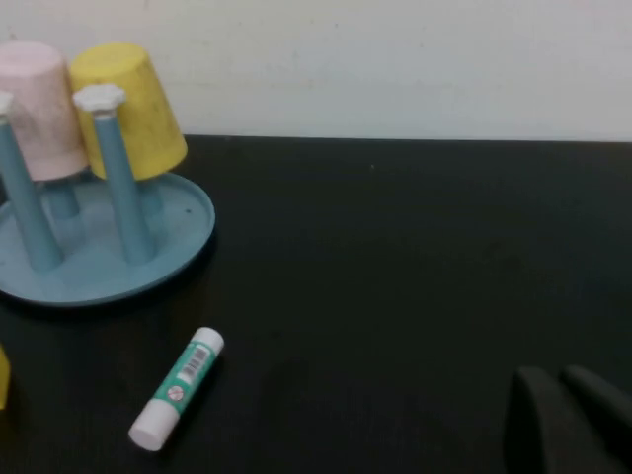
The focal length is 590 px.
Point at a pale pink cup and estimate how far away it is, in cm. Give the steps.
Pixel: (34, 73)
Edge pixels: (25, 41), (55, 179)
Size in pixels = sqrt((55 - 25)**2 + (179 - 41)**2) = 141 px
True size ~ 10.0 cm
Depth = focal length * true size / size in pixels = 590 * 10.0 / 141 = 41.8 cm
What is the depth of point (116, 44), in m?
0.444
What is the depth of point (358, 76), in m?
0.637
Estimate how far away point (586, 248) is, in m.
0.504
